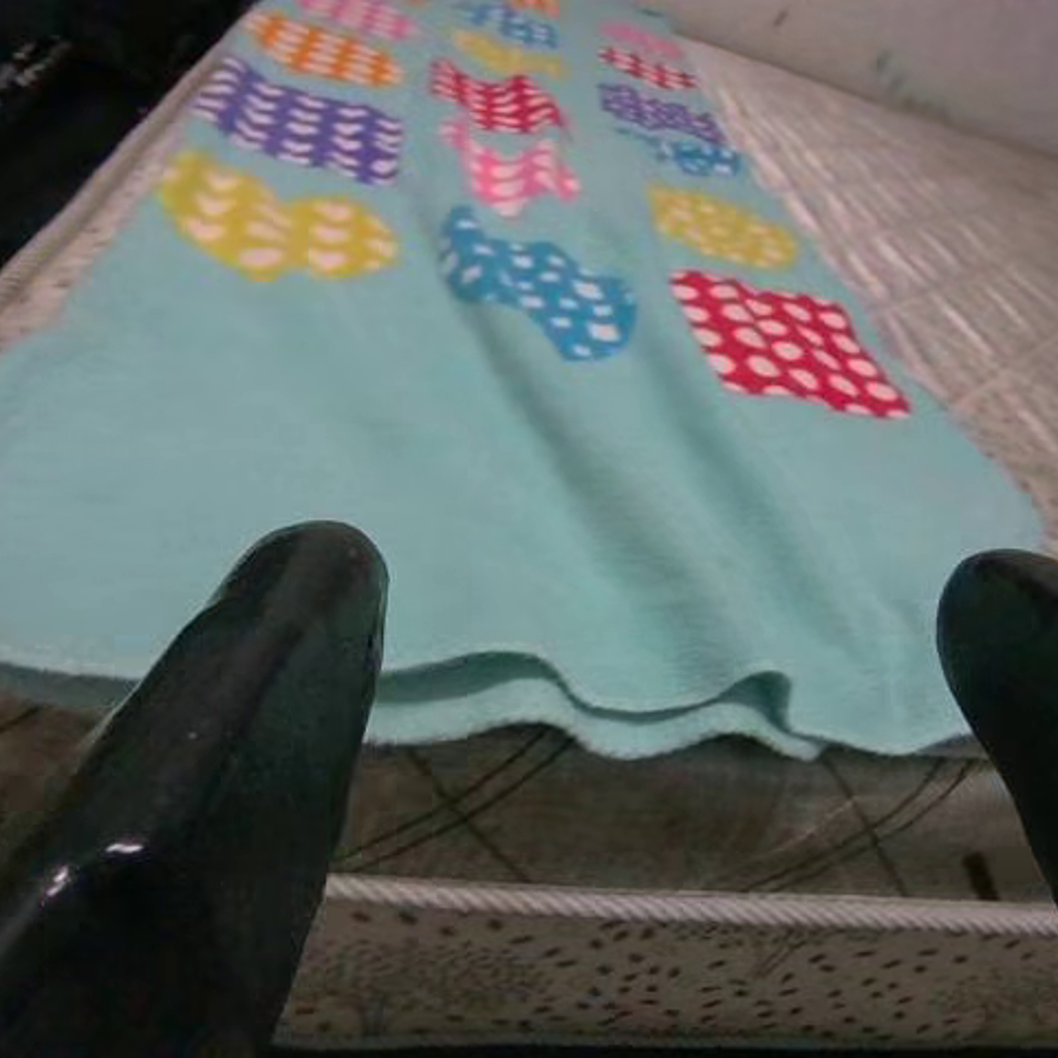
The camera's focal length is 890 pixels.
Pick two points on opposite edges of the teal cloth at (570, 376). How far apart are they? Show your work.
Physical size ≈ 47.3 cm
Edges: (15, 344), (928, 397)
Size in pixels = √((928 − 15)² + (397 − 344)²) = 915 px
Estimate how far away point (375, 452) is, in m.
0.34
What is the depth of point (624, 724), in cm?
27.2
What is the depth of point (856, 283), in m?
0.70
